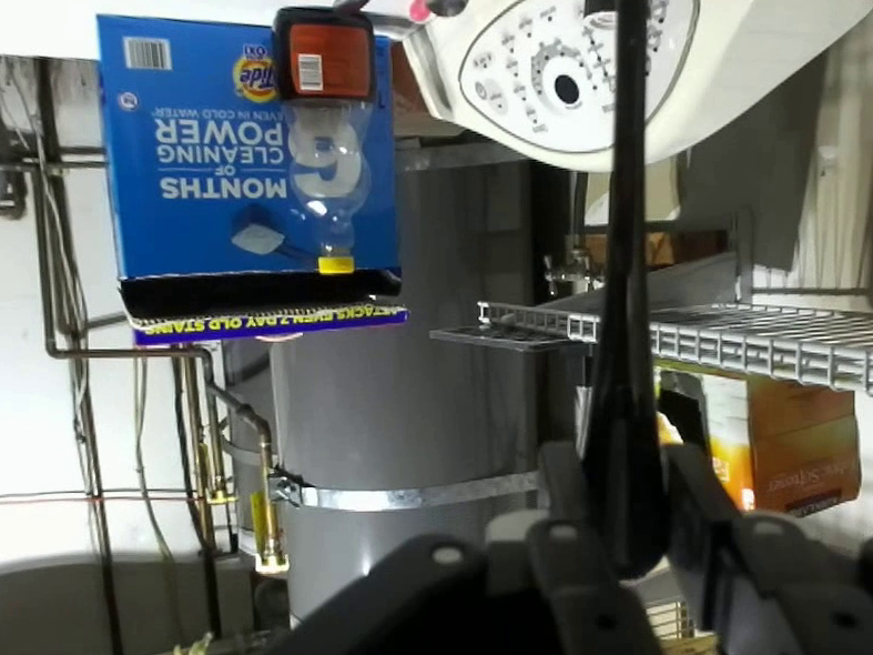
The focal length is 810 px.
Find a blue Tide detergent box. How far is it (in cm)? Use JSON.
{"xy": [249, 175], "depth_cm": 85.2}
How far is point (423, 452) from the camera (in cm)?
135.5
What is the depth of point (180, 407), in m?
2.310
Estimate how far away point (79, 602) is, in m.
2.312
